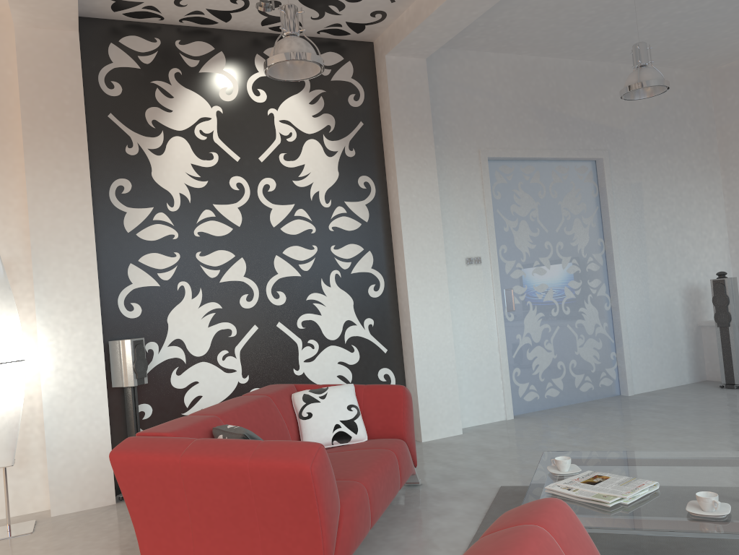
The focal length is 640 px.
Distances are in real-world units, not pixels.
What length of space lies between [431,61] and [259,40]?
161 centimetres

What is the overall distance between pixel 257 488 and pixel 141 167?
10.2 feet

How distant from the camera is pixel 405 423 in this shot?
3899 mm

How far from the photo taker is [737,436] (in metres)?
4.64

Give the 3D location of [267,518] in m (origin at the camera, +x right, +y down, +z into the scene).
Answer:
(-0.40, 0.95, 2.52)

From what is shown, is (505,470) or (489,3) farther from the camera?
(489,3)

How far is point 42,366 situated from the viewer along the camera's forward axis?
4.28 metres

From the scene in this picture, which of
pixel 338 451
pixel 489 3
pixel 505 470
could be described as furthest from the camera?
pixel 489 3

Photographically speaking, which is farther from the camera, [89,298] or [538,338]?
[538,338]

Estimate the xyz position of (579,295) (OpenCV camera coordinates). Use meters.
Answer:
(2.15, 0.19, 6.54)

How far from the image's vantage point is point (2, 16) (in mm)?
4503

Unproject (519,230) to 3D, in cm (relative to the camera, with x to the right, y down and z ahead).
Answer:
(148, -46, 630)

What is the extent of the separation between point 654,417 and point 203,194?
4.20 metres

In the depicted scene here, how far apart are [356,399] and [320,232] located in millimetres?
1827

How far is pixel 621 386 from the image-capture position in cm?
665

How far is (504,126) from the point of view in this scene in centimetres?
619

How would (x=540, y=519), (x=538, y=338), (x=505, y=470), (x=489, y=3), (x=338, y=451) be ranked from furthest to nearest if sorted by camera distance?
1. (x=538, y=338)
2. (x=489, y=3)
3. (x=505, y=470)
4. (x=338, y=451)
5. (x=540, y=519)

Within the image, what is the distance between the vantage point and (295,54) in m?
3.84

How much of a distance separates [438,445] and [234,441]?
9.45 feet

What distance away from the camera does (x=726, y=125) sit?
7289mm

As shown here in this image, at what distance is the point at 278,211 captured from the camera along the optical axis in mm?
5217

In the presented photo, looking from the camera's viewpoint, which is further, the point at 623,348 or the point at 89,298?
the point at 623,348

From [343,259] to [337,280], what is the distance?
0.19m
